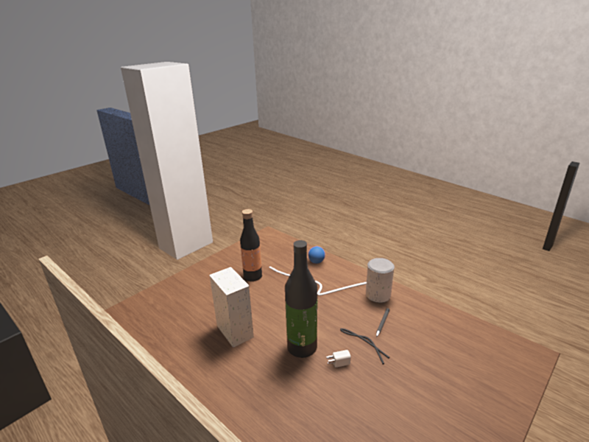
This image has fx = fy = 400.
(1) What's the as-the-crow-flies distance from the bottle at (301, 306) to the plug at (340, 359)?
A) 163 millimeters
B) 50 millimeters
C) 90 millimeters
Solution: A
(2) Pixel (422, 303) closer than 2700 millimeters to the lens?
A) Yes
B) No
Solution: A
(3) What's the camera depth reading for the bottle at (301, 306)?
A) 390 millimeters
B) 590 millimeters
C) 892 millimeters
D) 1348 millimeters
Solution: C
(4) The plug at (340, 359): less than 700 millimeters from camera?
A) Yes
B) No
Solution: B
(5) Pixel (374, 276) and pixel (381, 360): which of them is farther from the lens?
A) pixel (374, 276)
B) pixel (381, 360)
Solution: A
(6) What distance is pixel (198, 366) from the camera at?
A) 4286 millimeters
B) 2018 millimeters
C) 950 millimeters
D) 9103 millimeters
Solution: C
